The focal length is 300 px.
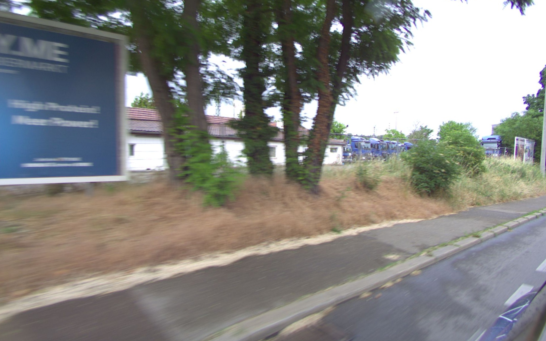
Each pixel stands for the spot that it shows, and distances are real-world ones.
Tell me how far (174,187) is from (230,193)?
113cm

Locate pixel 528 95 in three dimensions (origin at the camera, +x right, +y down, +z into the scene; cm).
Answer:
(3105, -882, 3654)

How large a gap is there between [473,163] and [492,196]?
3.53 metres

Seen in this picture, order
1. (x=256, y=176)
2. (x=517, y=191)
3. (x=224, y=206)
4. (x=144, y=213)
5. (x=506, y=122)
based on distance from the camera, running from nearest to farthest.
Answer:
(x=144, y=213), (x=224, y=206), (x=256, y=176), (x=517, y=191), (x=506, y=122)

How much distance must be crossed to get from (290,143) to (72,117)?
4.59m

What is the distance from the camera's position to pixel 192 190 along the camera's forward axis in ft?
17.9

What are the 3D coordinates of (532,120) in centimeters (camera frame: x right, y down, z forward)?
(2730, -509, 3171)

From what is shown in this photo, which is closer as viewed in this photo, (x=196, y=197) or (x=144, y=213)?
(x=144, y=213)

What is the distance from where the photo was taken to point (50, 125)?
535 cm

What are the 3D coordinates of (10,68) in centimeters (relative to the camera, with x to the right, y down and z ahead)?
(-447, -167, 503)

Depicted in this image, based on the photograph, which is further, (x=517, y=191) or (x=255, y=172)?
(x=517, y=191)

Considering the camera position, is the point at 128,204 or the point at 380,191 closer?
the point at 128,204

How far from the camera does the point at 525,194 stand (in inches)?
674

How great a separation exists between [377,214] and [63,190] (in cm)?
747

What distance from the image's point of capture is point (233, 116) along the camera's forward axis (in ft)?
25.7

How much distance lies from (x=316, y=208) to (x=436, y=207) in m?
5.12

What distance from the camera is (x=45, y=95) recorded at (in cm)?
530

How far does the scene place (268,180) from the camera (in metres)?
7.08

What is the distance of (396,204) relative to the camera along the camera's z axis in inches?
352

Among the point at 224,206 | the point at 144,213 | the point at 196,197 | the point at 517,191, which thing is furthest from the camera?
the point at 517,191

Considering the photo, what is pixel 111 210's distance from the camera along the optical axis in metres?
4.70

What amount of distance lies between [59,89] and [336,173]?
29.6ft

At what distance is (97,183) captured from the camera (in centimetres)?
676
